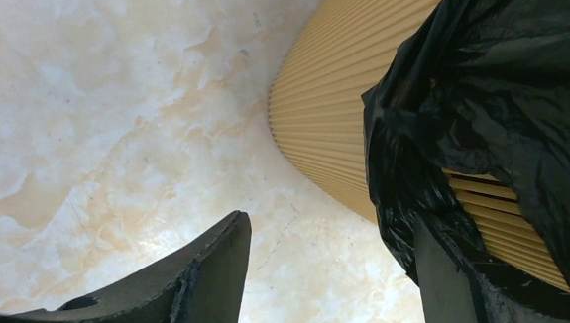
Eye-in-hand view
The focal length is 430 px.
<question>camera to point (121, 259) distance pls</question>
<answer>29.4 centimetres.</answer>
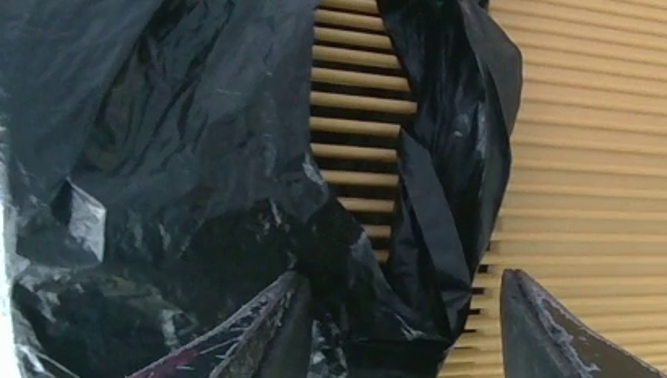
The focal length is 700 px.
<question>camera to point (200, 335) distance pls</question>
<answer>14.9 centimetres.</answer>
